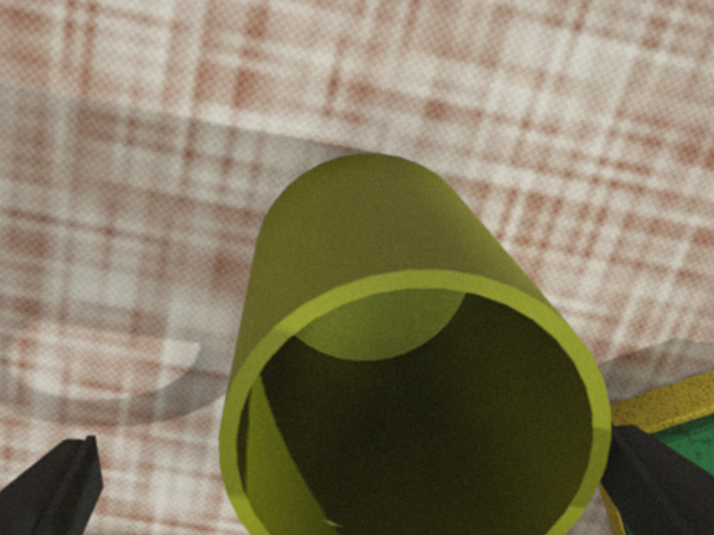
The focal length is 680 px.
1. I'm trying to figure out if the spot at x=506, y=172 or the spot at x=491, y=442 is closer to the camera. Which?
The spot at x=491, y=442 is the nearer one.
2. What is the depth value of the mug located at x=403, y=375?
Maybe 19.7 cm.
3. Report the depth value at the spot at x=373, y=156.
The depth is 18.5 cm.
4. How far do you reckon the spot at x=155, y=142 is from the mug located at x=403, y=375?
They're about 9.6 cm apart.
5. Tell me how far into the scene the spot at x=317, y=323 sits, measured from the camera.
It's about 20.2 cm away.
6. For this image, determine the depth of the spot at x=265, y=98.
I'd estimate 18.2 cm.
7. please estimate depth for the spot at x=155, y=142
Approximately 18.4 cm.
